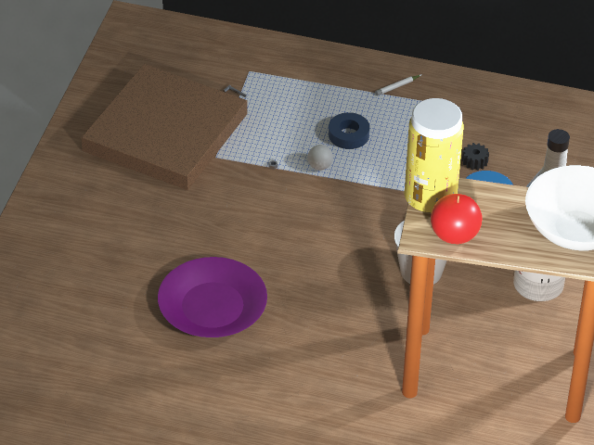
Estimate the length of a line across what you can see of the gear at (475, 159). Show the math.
Real size ≈ 3.8 cm
Edge pixels: (475, 145), (475, 168)
Apparent size = 168 - 145 = 23 px
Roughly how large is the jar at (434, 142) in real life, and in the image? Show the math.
Real size ≈ 16.0 cm
Edge pixels: (430, 212), (438, 98)
Apparent size = sqrt((438 - 430)^2 + (212 - 98)^2) = 114 px
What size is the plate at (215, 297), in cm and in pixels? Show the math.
Real size ≈ 16.0 cm
Edge pixels: (158, 297), (266, 297)
Apparent size = 266 - 158 = 108 px
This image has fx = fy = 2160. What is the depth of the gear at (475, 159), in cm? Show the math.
Depth = focal length * real size / apparent size = 2160 * 3.8 / 23 = 356.9 cm
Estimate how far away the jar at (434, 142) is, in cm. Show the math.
Depth = focal length * real size / apparent size = 2160 * 16.0 / 114 = 303.2 cm
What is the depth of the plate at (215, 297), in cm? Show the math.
Depth = focal length * real size / apparent size = 2160 * 16.0 / 108 = 320.0 cm
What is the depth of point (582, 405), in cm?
303.4
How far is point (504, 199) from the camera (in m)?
2.933
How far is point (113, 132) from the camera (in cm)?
341.2
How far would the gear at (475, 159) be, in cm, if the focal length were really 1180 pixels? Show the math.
Depth = focal length * real size / apparent size = 1180 * 3.8 / 23 = 195.0 cm
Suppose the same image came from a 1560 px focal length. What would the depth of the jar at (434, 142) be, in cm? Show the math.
Depth = focal length * real size / apparent size = 1560 * 16.0 / 114 = 218.9 cm
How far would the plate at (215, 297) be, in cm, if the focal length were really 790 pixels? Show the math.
Depth = focal length * real size / apparent size = 790 * 16.0 / 108 = 117.0 cm
